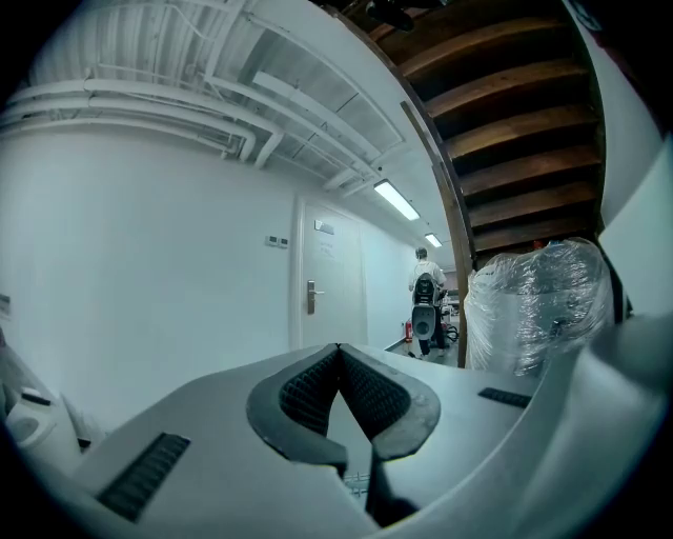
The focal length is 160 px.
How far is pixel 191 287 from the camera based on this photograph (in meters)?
0.995

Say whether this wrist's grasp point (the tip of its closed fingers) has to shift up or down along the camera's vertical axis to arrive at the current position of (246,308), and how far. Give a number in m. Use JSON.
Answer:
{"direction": "down", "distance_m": 0.304}

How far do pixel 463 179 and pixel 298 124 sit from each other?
170.0cm

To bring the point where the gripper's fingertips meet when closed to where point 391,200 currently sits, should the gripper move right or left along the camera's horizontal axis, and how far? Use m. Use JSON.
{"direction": "right", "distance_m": 0.815}

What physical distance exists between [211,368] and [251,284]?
0.814m

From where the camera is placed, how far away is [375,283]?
8.934ft

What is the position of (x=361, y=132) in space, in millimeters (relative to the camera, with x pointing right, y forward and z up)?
(262, 1466, 1552)

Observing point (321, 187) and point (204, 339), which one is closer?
point (204, 339)

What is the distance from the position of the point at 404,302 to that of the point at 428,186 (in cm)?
248.2

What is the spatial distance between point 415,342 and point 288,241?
130.60 inches

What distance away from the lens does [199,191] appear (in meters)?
1.071

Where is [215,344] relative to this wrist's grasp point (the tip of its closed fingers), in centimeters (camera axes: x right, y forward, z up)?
(-101.9, 93.4, -57.1)

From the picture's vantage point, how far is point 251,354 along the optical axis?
1239 mm

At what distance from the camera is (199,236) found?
107.2 centimetres

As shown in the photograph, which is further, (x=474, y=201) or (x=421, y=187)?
(x=421, y=187)

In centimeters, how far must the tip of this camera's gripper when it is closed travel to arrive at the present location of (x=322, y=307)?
180.6

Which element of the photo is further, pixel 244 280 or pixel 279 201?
pixel 279 201

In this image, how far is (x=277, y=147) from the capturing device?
1611 mm

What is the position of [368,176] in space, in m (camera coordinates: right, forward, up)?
(0.420, 1.993, 1.279)

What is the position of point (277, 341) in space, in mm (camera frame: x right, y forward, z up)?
(-597, 1426, -713)

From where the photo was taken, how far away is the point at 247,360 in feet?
3.936

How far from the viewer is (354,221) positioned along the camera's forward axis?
256.3 cm

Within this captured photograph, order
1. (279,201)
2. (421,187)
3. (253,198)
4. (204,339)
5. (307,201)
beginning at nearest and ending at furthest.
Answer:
(204,339), (253,198), (279,201), (307,201), (421,187)

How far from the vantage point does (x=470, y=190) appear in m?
0.925

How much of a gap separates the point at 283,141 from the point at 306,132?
30.8 cm

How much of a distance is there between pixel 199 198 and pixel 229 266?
68.6cm

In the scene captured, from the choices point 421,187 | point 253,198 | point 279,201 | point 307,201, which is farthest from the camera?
point 421,187
